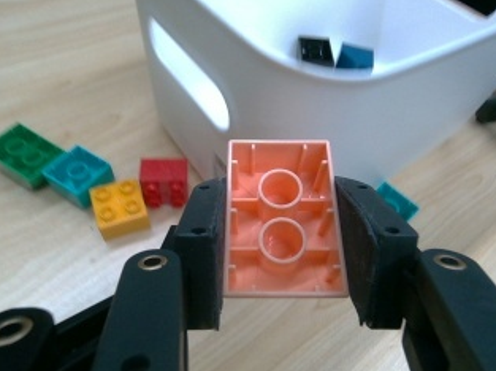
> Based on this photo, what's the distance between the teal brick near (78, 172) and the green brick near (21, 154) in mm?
Close to 40 millimetres.
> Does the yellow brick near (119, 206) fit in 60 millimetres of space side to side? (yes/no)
Yes.
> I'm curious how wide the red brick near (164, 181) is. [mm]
I'd estimate 30 millimetres.
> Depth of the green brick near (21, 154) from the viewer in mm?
I'd estimate 237 millimetres.
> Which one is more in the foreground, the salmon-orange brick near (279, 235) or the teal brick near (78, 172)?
The salmon-orange brick is the nearer one.
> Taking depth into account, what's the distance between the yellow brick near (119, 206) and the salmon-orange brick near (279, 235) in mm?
I'd say 159 millimetres.
